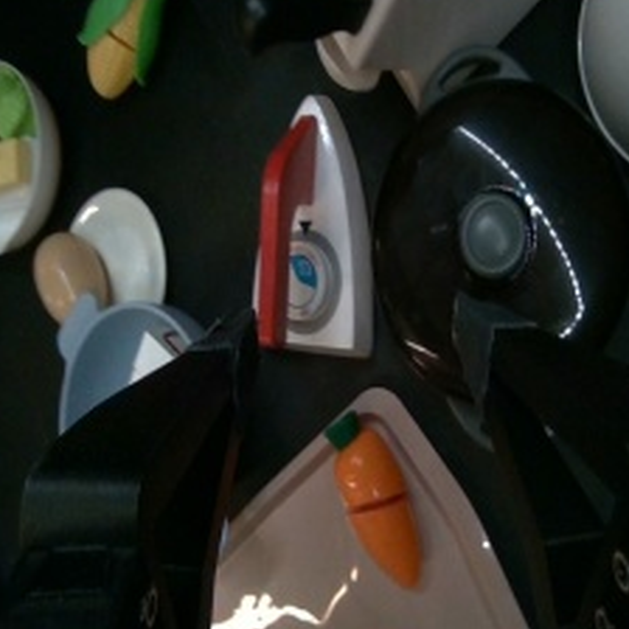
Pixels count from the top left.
Q: If the wrist camera were aimed at the carrot, which way should it pan to aim at the pot lid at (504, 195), right or left?
A: right
Q: If the pot lid and the carrot were swept rightward together in the camera's view, which of the pot lid or the carrot would be at the back, liable to be bumped from behind?
A: the carrot
